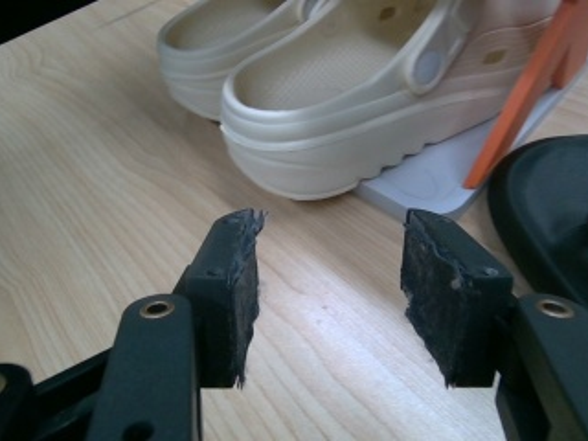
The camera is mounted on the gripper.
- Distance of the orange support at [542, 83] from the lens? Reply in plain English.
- It's 19.8 cm away.
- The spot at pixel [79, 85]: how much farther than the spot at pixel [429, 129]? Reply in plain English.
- That's about 14.3 cm.
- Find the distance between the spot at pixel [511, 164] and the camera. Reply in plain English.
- Its depth is about 20.4 cm.
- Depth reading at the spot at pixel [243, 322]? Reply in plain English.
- Depth: 8.1 cm.
